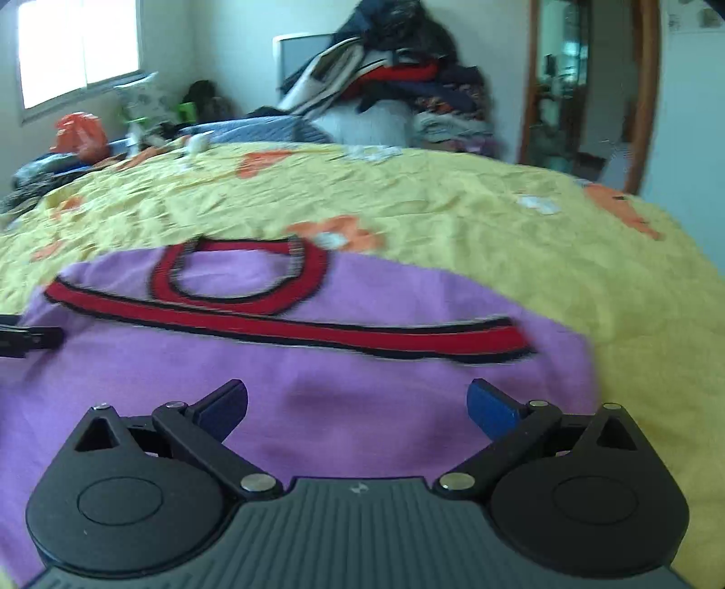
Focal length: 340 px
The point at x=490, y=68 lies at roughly 1.62 meters from the camera.
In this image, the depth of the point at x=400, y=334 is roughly 0.20 meters.
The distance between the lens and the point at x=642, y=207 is 0.38 meters.
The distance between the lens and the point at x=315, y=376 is 0.18 meters.
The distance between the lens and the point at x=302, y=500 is 0.05 meters.
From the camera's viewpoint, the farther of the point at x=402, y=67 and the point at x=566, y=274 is the point at x=402, y=67.
